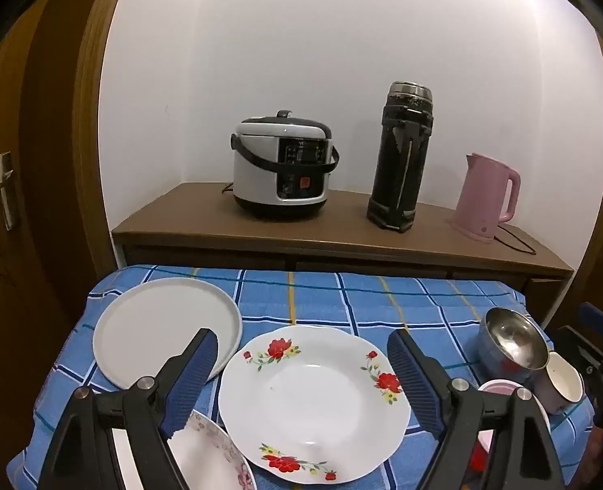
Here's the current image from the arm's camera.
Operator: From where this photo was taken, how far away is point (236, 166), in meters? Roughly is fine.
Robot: 0.49
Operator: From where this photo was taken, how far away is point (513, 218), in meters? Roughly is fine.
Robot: 0.86
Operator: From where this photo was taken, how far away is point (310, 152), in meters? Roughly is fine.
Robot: 0.46
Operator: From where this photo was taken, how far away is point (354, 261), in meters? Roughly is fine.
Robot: 0.47
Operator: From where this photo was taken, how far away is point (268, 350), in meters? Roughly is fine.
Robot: 0.25
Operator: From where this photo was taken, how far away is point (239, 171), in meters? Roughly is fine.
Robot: 0.48
